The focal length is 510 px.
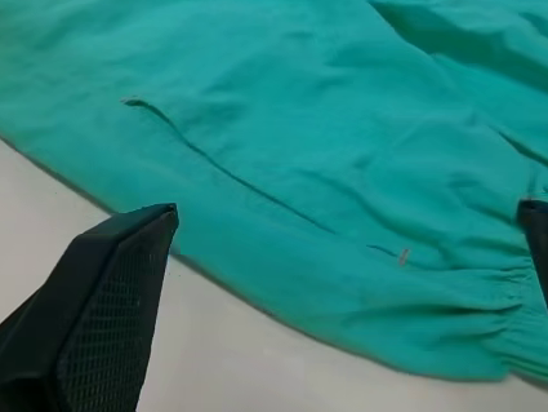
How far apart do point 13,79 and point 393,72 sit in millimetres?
189

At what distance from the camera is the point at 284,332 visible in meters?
0.182

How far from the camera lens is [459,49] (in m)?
0.266

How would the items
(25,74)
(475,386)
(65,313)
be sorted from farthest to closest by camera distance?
(25,74)
(475,386)
(65,313)

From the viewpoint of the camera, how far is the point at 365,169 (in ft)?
0.705

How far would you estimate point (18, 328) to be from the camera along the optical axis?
0.207 ft

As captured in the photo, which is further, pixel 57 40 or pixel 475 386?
pixel 57 40

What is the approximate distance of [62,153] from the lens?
0.225 metres

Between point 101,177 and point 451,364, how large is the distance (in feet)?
0.507

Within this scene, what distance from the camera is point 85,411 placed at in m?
0.065

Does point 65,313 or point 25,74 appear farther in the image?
point 25,74

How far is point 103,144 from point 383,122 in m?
0.126

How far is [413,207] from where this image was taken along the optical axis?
0.665 ft

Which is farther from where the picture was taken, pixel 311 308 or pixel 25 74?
pixel 25 74

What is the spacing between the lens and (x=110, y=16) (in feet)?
0.907

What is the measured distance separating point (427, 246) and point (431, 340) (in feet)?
0.125

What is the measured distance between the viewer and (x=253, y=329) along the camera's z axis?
0.598 ft

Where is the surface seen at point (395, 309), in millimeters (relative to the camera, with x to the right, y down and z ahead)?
(43, 36, 179)

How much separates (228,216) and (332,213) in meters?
0.041

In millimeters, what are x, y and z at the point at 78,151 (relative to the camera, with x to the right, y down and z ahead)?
(-85, -24, 224)

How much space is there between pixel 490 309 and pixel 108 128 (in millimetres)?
174

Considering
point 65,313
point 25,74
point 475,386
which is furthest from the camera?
point 25,74

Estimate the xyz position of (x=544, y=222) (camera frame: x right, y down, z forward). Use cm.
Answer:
(5.0, 0.3, 9.2)
